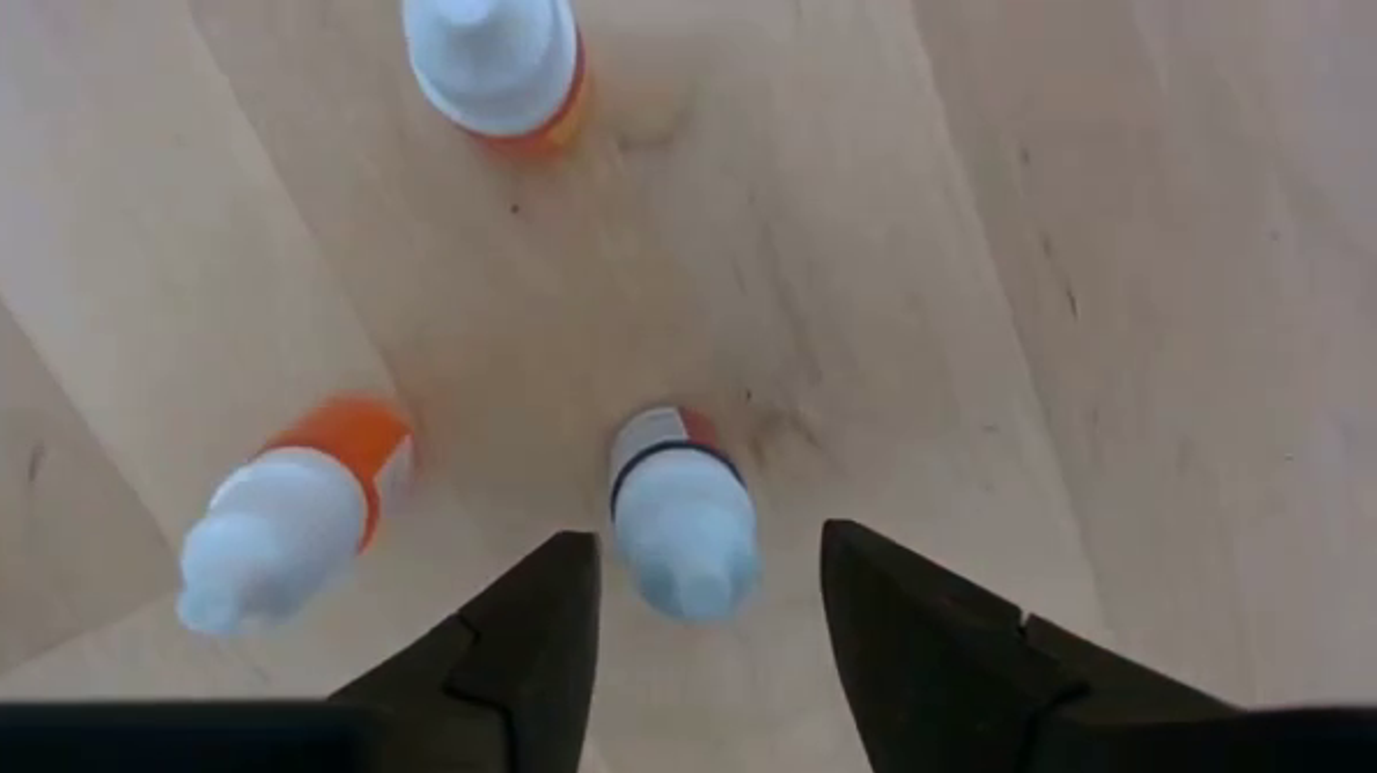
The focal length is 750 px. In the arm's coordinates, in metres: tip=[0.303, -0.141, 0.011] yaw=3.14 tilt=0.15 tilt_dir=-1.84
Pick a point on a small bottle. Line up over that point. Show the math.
Small bottle: at (681, 510)
Where the gripper would land: (713, 547)
Error right in the image ≈ -0.007 m
Error up in the image ≈ 0.014 m
Image right, in the arm's axes = (cos(yaw), sin(yaw)) = (cos(3.14), sin(3.14)) = (-1.000, 0.002)
Image up, in the arm's axes = (-sin(yaw), cos(yaw)) = (-0.002, -1.000)
Move = error right × image right + error up × image up = -0.007 × (-1.000, 0.002) + 0.014 × (-0.002, -1.000) = (0.007, -0.014) m
New position = tip + move = (0.303, -0.141) + (0.007, -0.014) = (0.310, -0.155) m
Length of the move = √(0.007² + (-0.014)²) = 0.016 m
Lined up before moving (within 0.02 m)? 0.016 < 0.02, so yes
